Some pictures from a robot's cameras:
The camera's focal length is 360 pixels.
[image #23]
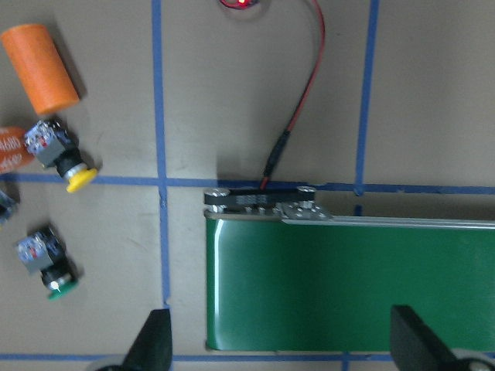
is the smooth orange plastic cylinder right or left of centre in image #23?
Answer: left
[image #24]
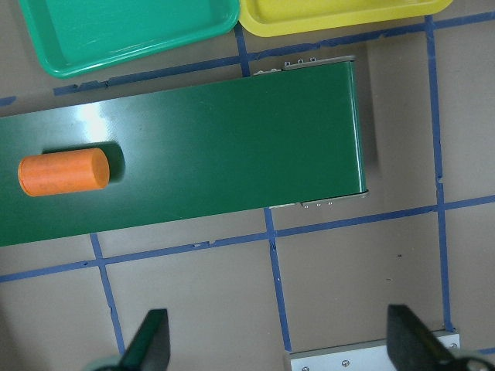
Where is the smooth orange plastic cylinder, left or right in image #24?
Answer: left
